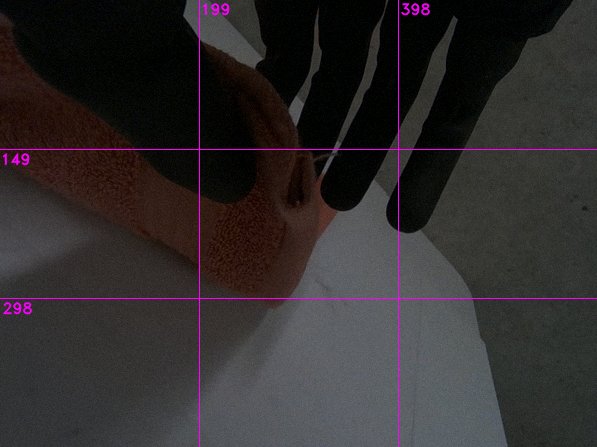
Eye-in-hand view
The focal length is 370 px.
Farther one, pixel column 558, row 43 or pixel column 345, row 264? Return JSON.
{"answer": "pixel column 558, row 43"}
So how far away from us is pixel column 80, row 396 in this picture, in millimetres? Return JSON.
{"answer_mm": 132}
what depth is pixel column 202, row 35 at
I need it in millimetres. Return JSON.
{"answer_mm": 483}
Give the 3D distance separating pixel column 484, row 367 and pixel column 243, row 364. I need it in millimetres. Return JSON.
{"answer_mm": 353}
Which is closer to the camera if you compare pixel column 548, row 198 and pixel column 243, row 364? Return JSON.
{"answer": "pixel column 243, row 364"}
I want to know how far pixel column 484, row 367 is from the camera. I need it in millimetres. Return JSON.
{"answer_mm": 425}
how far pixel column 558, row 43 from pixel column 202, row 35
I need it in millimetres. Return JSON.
{"answer_mm": 486}
